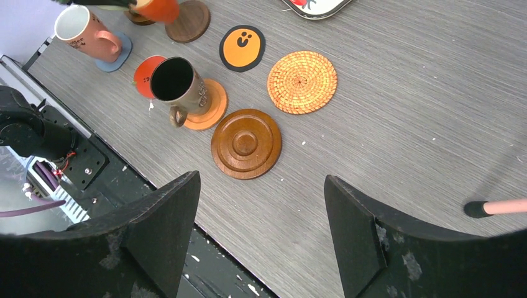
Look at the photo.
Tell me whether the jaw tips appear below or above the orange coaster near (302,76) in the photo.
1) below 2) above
1)

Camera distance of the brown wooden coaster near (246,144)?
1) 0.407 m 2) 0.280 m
1)

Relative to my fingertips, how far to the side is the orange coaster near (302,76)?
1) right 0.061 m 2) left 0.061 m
1)

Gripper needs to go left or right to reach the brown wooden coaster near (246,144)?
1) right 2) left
2)

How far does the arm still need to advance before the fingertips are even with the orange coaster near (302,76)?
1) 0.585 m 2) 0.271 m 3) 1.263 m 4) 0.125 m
2)

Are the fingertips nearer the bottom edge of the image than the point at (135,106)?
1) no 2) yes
2)

